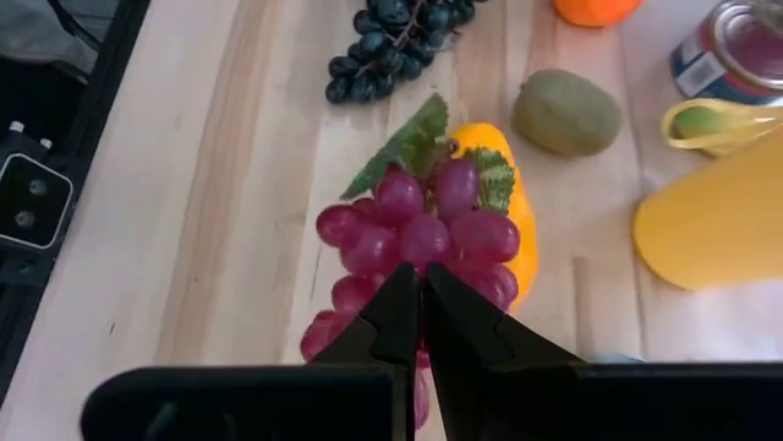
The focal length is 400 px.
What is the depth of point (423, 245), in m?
0.13
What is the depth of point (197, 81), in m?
0.28
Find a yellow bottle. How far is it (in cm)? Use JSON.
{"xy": [707, 222], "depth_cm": 21.4}
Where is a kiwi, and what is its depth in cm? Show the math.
Position in the image: (567, 112)
Opposite edges: (520, 94), (615, 135)
Apparent size = sqrt((615 - 520)^2 + (135 - 94)^2) = 103 px
True size ≈ 6.7 cm
Distance = focal length * true size / apparent size = 400 * 6.7 / 103 = 26.0 cm
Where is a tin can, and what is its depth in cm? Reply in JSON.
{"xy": [727, 59], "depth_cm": 27.6}
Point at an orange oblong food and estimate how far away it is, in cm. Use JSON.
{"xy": [477, 135], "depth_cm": 23.7}
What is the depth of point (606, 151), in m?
0.29
